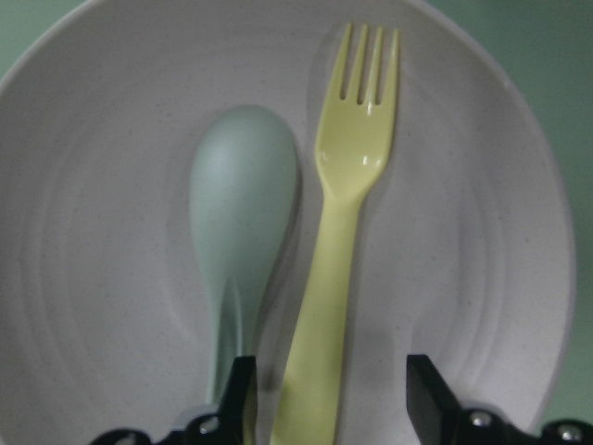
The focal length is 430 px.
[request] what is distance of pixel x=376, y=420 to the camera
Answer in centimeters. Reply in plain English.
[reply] I'd say 16.0 cm.
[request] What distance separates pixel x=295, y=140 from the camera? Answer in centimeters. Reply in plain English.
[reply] 15.3 cm from the camera.
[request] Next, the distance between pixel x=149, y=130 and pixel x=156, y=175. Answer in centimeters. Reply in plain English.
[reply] That's roughly 1.6 cm.
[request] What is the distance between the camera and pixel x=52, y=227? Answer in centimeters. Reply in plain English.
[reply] Around 15.0 cm.
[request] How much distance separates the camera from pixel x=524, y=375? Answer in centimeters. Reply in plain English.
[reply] Pixel x=524, y=375 sits about 13.8 cm away.
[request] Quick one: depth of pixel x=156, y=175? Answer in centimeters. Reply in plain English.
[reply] Pixel x=156, y=175 sits about 15.3 cm away.
